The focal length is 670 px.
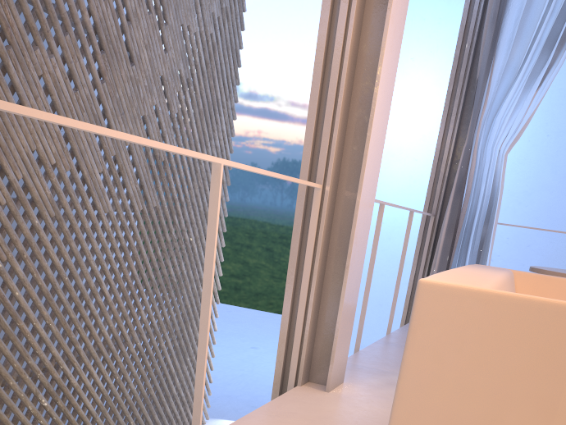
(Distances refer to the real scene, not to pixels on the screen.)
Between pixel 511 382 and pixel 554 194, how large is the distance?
340 inches

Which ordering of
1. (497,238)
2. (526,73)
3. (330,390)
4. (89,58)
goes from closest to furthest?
(330,390), (526,73), (89,58), (497,238)

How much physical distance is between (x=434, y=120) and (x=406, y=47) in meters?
0.90

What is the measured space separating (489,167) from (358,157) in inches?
72.0

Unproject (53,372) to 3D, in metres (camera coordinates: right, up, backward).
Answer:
(-1.15, -0.74, -3.38)

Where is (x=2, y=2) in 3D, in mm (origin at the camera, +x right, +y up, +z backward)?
(-1039, 708, -3052)

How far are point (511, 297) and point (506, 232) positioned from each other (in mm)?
8615

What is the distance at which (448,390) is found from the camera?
3.83 feet

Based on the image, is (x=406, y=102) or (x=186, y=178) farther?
(x=406, y=102)

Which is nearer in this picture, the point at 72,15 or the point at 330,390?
the point at 330,390

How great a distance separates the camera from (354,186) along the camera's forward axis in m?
1.84

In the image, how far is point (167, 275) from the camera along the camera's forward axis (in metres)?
4.74

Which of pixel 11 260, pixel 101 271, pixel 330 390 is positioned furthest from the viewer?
pixel 101 271

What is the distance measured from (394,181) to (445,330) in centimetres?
885

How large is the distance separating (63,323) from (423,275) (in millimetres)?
1813

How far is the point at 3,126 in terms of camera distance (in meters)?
3.03

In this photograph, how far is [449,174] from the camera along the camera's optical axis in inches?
141

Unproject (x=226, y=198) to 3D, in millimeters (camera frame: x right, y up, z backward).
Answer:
(-442, 95, -5842)

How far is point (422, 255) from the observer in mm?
3570

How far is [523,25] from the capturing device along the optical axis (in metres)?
3.46

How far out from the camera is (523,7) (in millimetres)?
3522

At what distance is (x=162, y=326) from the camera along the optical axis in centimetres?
471

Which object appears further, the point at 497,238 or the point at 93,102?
the point at 497,238
